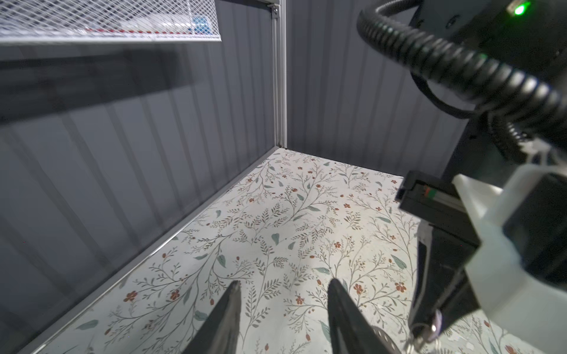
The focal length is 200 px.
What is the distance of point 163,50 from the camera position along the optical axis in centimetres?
37.9

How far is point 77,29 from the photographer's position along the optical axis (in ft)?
0.658

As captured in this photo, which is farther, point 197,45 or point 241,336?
point 197,45

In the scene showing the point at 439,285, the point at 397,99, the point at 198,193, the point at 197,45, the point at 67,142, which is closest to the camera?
the point at 439,285

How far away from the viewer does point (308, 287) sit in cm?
35.5

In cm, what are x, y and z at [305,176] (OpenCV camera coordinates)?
(7.0, -0.3, 63.6)

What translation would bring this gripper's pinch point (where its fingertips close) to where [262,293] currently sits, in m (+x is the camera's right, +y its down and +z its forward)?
(-0.036, 0.138, 0.253)

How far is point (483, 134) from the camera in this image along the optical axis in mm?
135

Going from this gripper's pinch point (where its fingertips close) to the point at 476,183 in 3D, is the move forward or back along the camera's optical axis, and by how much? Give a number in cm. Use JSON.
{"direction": "forward", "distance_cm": 2.2}

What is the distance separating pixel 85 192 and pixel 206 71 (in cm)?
33.2

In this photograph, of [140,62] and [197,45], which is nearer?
[140,62]

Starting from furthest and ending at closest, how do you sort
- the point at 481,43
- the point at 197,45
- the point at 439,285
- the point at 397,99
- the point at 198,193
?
1. the point at 397,99
2. the point at 198,193
3. the point at 197,45
4. the point at 439,285
5. the point at 481,43

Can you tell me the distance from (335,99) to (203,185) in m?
0.504

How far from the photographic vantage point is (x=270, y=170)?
26.31 inches

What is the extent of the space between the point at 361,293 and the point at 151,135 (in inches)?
19.05

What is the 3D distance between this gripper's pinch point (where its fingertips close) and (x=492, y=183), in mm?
146

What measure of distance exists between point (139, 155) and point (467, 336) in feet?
2.030

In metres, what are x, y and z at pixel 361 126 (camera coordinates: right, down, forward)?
(0.269, -0.163, 0.687)

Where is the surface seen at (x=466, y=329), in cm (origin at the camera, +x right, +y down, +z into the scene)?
(27.7, 21.6, 30.0)

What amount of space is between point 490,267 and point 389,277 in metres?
0.352

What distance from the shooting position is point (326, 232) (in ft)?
1.494

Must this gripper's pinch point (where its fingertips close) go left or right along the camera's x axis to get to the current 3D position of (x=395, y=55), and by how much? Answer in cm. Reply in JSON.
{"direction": "right", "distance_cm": 3.7}

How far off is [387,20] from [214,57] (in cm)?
51.6

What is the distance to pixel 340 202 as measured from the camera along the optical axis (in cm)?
53.4

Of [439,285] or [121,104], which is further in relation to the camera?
[121,104]

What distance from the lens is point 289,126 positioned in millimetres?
826

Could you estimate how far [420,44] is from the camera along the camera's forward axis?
0.058m
